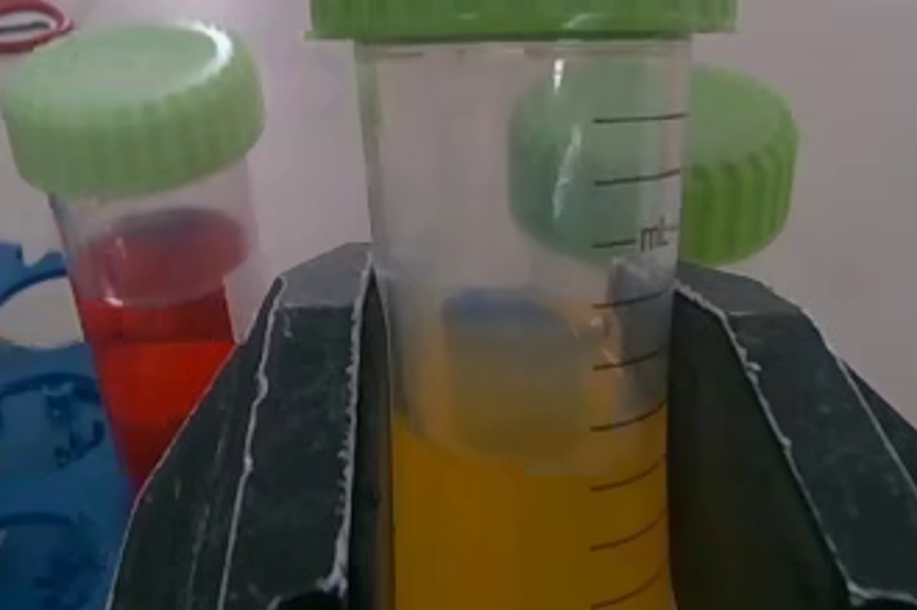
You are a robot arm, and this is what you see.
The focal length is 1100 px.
the green cap at (135, 110)_width - 3.5 centimetres
